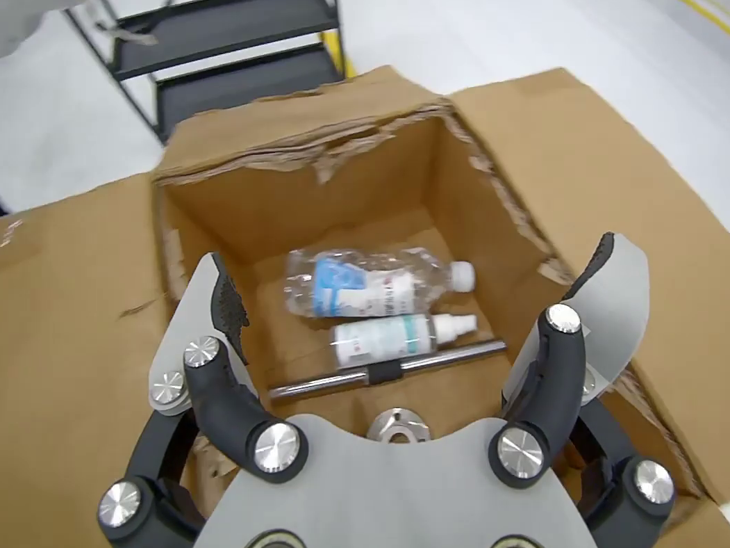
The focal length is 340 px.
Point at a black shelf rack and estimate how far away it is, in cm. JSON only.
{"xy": [228, 17], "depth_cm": 121.6}
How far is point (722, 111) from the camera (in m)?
1.471
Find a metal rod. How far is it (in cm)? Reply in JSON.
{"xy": [390, 370], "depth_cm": 30.0}
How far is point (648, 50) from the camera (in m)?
1.702
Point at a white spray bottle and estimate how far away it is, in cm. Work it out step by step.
Location: (396, 335)
Edge pixels: (333, 348), (476, 323)
Apparent size = √((476 − 333)² + (348 − 323)²) = 145 px
Actual size ≈ 13.5 cm
Distance = focal length × actual size ÷ apparent size = 340 × 13.5 ÷ 145 = 31.7 cm
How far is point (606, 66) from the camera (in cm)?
163.0
